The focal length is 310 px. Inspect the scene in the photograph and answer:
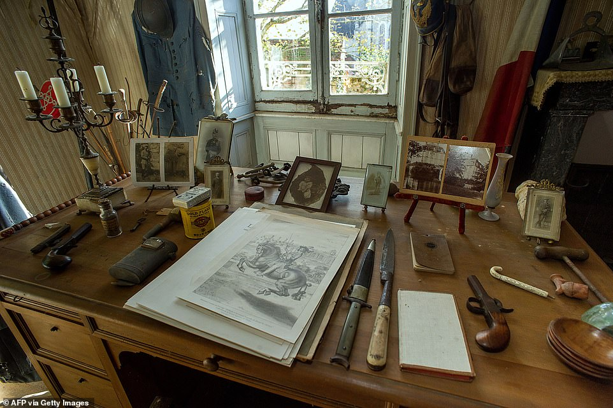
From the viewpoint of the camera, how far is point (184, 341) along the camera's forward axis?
0.62 meters

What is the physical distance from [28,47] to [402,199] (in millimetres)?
2942

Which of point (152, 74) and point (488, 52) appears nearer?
point (488, 52)

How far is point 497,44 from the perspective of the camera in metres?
1.85

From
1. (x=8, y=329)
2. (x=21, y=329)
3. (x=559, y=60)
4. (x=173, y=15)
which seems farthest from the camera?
(x=173, y=15)

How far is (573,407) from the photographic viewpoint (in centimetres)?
47

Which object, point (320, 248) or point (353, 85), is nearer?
point (320, 248)

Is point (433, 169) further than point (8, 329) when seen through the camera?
No

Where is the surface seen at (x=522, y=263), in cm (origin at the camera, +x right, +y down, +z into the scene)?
(55, 15, 78)

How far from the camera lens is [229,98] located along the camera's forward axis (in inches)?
109

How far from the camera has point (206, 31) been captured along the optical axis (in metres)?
2.42

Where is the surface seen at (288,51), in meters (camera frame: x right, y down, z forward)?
(-0.16, -1.40, 2.83)

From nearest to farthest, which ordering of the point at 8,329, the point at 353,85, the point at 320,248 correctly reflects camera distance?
the point at 320,248 → the point at 8,329 → the point at 353,85

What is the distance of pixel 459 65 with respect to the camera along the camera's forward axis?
177 cm

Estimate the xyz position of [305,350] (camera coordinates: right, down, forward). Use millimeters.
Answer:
(-2, 275, 572)

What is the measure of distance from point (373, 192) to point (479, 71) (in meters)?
1.48

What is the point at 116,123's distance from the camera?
301 cm

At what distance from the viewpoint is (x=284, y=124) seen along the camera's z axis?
3.11 meters

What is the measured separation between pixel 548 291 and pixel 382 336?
1.36ft

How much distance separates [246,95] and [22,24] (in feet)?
5.57

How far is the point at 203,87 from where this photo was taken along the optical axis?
2.45 meters

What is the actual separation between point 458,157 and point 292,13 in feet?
7.85

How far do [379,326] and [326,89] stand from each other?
2.59 meters
